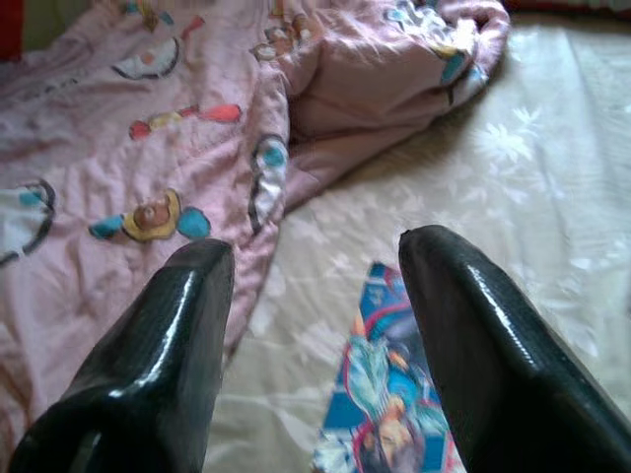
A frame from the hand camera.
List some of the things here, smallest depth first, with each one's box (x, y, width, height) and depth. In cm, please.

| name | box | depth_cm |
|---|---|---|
| blue illustrated book | [313, 263, 152, 210] | 33.1 |
| pink cartoon blanket | [0, 0, 509, 471] | 63.4 |

